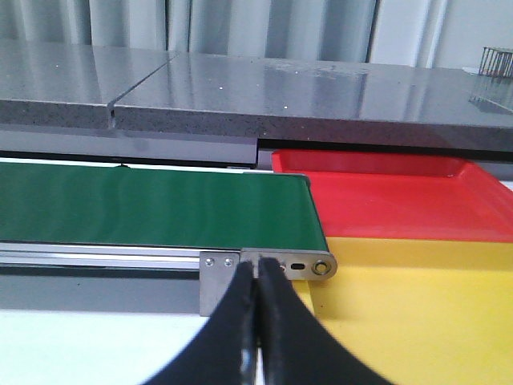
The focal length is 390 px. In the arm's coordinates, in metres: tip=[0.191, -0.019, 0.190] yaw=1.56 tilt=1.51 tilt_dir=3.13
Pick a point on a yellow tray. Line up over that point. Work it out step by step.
Yellow tray: pixel (421, 309)
Spot straight below the gripper: below the picture
Offset right in the picture: about 0.155 m
Offset up in the picture: about 0.196 m
Picture right, in the arm's axes = (cos(yaw), sin(yaw)) = (cos(1.56), sin(1.56)) = (0.011, 1.000)
Picture up, in the arm's axes = (-sin(yaw), cos(yaw)) = (-1.000, 0.011)
Move = offset right * picture right + offset up * picture up = 0.155 * (0.011, 1.000) + 0.196 * (-1.000, 0.011) = (-0.194, 0.157) m
Goal = tip + move = (0.191, -0.019) + (-0.194, 0.157) = (-0.003, 0.138) m
Distance to move = sqrt((-0.194)^2 + 0.157^2) = 0.250 m
Lined up before the move (within 0.02 m)? 0.250 >= 0.02, so no
